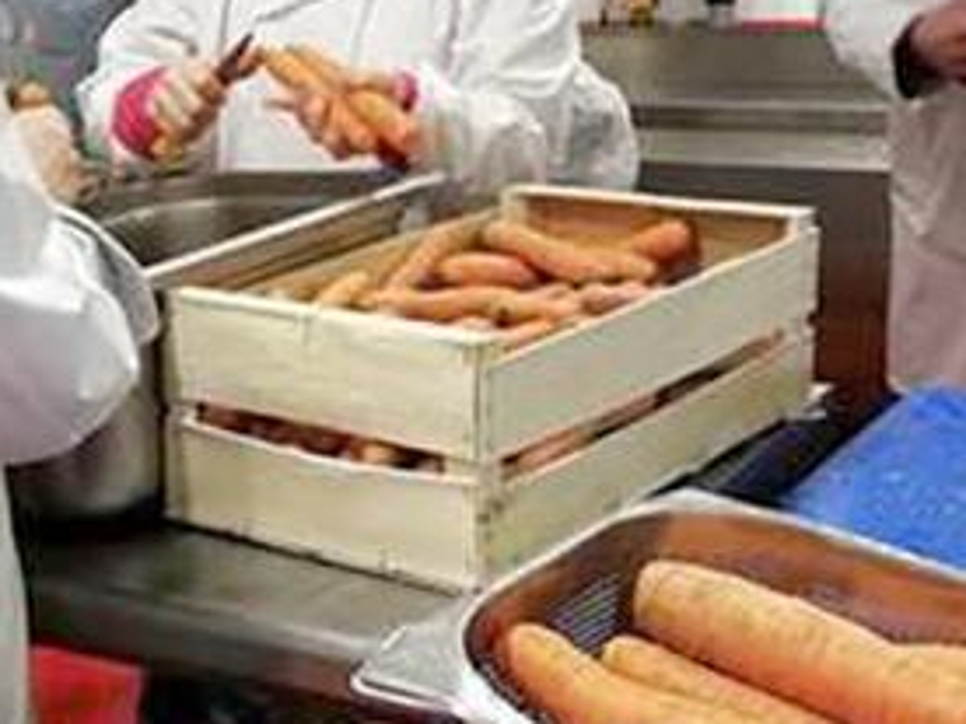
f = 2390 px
the peeled carrot at column 834, row 669 distance from the wooden crate at column 474, row 368 (m) = 0.33
straight-line distance the point at column 589, row 442 to the point at column 740, row 348 (m) = 0.18
viewer distance to the wooden crate at column 474, row 368 (m) = 1.43
the point at column 750, row 362 vs the point at column 757, row 634 depth delta (m) = 0.45
estimated depth of the peeled carrot at column 834, row 669 (m) = 1.18
the point at column 589, row 442 observed depth (m) = 1.54
the point at column 740, row 348 depth from viewpoint (m) = 1.65
